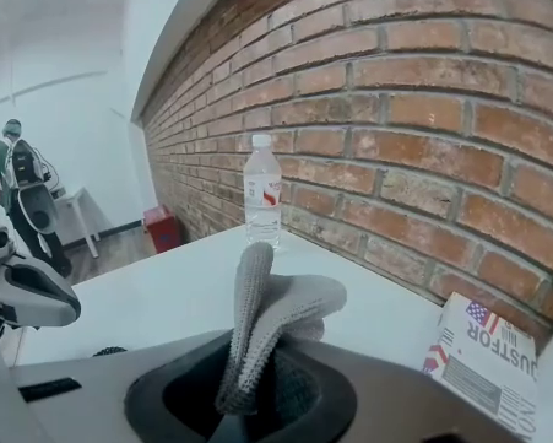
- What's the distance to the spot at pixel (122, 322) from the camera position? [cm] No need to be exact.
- 19 cm
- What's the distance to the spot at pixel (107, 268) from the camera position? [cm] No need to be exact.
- 136 cm
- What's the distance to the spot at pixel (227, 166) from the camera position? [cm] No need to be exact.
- 62 cm
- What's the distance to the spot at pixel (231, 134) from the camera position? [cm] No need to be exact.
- 56 cm
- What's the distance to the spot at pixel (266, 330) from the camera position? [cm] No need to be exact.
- 8 cm
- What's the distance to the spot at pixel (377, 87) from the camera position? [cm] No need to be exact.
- 25 cm
